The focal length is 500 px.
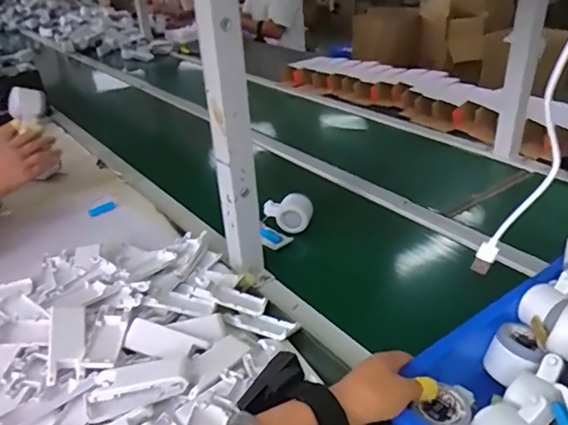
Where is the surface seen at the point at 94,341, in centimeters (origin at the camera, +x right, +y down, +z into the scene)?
(-22.3, 15.1, 58.6)

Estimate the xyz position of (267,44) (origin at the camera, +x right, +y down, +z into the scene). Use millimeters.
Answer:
(-88, -922, 2723)

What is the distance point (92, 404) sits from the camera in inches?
20.34

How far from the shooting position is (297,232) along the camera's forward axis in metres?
0.879

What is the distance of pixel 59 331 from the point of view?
0.589 meters

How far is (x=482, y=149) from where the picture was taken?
116.6 centimetres

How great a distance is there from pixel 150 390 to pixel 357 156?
4.937 feet

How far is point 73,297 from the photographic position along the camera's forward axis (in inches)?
25.29

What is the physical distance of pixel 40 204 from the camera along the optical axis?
1.071m

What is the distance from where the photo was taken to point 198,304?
2.213 feet

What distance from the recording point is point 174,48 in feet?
7.774

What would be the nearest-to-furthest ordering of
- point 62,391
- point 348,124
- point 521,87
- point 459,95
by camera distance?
point 62,391
point 521,87
point 459,95
point 348,124

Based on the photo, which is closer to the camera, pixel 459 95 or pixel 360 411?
pixel 360 411

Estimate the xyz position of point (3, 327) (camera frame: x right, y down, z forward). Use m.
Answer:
(-0.338, 0.138, 0.602)

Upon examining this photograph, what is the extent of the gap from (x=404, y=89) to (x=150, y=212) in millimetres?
882

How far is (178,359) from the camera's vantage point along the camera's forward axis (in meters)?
0.544

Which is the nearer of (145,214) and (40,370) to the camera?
(40,370)

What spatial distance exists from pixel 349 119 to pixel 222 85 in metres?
1.228

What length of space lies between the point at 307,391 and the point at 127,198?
2.223 feet

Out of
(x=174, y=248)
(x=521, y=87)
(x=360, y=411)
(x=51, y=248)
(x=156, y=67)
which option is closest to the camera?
(x=360, y=411)

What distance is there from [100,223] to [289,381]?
618 millimetres

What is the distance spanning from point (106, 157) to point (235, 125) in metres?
0.760

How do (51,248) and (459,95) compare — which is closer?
(51,248)
